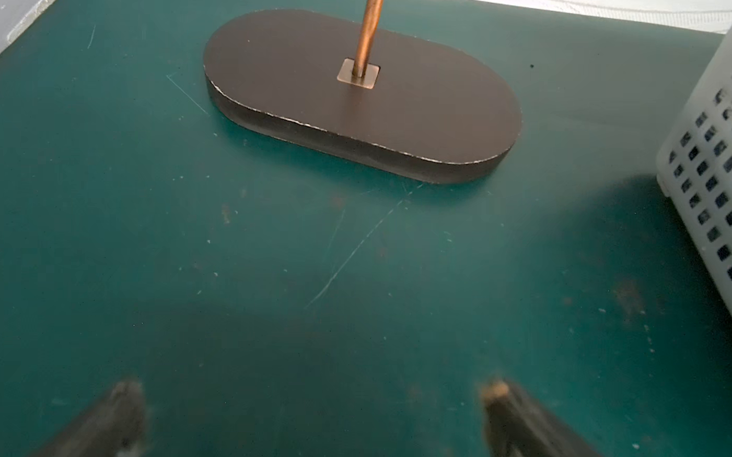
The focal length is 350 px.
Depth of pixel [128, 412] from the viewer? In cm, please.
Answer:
Looks like 8.5 centimetres.
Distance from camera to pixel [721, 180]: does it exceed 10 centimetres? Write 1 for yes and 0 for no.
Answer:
1
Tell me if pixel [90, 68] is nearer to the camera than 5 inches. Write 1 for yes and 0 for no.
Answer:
0
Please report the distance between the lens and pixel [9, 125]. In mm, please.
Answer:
It's 179 millimetres away.
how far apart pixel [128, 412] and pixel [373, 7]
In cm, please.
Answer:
Estimated: 20.4 centimetres.
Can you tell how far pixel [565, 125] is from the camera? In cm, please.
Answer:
It's 26.8 centimetres away.
